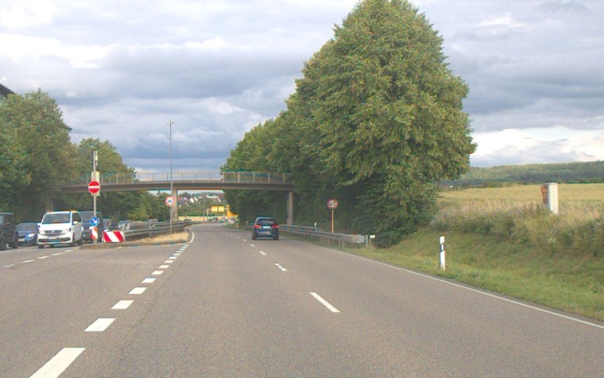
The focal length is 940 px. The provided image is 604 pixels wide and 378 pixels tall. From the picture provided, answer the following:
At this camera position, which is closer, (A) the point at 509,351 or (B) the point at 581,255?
(A) the point at 509,351

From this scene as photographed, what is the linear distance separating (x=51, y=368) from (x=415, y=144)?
42481 mm

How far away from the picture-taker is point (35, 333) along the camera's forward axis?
12.2 m

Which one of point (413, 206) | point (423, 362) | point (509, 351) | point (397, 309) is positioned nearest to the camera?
point (423, 362)

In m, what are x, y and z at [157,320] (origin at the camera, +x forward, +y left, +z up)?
(13.68, 2.13, -1.86)

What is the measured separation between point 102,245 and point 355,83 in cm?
1588

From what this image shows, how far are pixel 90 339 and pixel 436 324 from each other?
16.7ft

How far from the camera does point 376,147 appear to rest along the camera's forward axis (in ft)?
171

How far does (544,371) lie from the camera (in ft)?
31.7

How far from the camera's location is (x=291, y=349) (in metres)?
10.8

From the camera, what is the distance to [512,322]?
14.2m

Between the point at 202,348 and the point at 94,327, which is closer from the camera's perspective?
the point at 202,348

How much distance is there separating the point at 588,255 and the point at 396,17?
28150 millimetres

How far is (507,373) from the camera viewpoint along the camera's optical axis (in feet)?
31.0

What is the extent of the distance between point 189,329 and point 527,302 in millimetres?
7433

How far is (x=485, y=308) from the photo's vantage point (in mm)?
16406

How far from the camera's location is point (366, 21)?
5256 centimetres

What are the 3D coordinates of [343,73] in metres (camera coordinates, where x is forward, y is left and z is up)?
(51.45, -2.25, 5.97)

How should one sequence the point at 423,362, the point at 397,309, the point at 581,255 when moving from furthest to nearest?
the point at 581,255, the point at 397,309, the point at 423,362

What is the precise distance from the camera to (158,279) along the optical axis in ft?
74.4

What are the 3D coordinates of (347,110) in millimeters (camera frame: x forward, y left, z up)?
(50956, -2426, 4038)

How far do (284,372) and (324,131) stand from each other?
41.5 m

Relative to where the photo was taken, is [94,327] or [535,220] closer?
[94,327]
